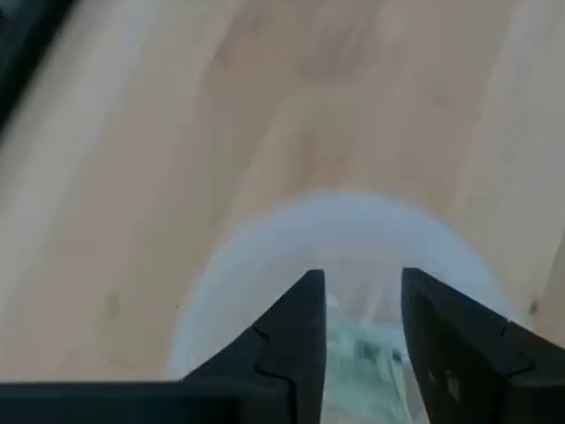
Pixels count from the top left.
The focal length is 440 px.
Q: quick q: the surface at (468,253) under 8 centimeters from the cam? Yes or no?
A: no
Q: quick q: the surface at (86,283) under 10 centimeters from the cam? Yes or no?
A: no
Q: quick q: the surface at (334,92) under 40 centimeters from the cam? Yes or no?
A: yes
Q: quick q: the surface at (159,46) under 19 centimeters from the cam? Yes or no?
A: no
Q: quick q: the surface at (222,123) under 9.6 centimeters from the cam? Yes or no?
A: no
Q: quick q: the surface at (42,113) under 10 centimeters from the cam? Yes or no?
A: no
